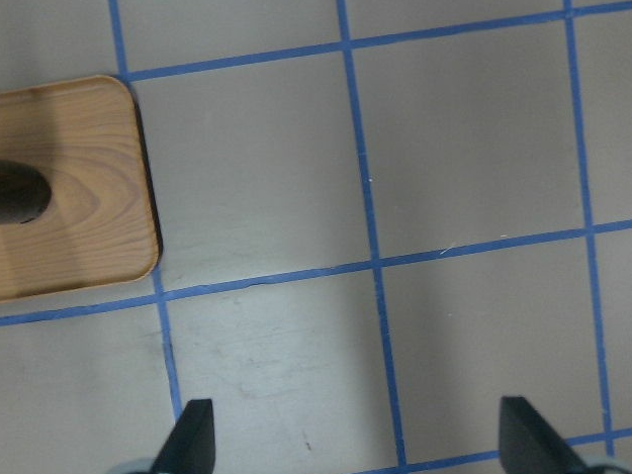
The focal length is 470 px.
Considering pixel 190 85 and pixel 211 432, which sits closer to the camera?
pixel 211 432

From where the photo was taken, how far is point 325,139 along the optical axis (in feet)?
1.67

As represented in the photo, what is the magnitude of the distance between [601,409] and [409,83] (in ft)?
1.41

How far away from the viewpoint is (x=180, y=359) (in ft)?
1.71

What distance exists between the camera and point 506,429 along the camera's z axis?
0.14 metres

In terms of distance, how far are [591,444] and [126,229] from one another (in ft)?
1.90

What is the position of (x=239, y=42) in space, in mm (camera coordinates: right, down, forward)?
(-82, -208, 502)

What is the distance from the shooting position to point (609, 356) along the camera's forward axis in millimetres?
529

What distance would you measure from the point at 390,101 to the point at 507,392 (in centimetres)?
35.3

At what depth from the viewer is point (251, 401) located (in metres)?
0.53

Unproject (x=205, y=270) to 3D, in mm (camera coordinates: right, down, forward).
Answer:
(-121, 37, 516)

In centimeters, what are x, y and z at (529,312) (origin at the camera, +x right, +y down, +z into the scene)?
(24.0, 8.5, 52.4)

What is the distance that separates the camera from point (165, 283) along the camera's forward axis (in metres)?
0.52

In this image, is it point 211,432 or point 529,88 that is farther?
point 529,88

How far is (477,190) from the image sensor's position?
515 mm

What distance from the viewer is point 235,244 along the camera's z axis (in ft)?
1.69

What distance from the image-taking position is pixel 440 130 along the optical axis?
1.675 feet

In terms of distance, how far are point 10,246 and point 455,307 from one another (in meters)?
0.49

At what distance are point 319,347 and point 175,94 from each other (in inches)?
12.50

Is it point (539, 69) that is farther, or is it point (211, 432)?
point (539, 69)

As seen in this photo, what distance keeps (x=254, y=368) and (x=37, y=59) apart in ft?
1.34
